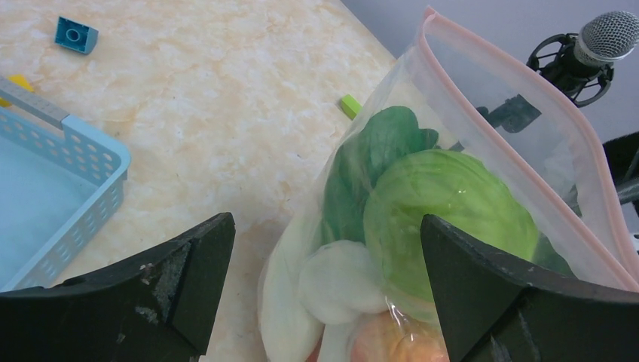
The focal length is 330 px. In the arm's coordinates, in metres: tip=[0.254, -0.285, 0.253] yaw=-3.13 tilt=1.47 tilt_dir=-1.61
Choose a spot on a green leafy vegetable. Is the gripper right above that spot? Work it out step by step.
Green leafy vegetable: at (438, 182)
Spot straight below the gripper: (231, 319)
Gap right in the picture ≈ 0.042 m
Gap up in the picture ≈ 0.014 m
Picture right, in the arm's axes = (cos(yaw), sin(yaw)) = (cos(-3.13), sin(-3.13)) = (-1.000, -0.012)
Picture up, in the arm's axes = (-sin(yaw), cos(yaw)) = (0.012, -1.000)
Move = gap right × picture right + gap up × picture up = 0.042 × (-1.000, -0.012) + 0.014 × (0.012, -1.000) = (-0.042, -0.015) m
Target = tip + move = (0.254, -0.285) + (-0.042, -0.015) = (0.212, -0.300) m
Length of the move = √((-0.042)² + (-0.015)²) = 0.045 m
Lined up (within 0.02 m)? 0.045 ≥ 0.02, so no
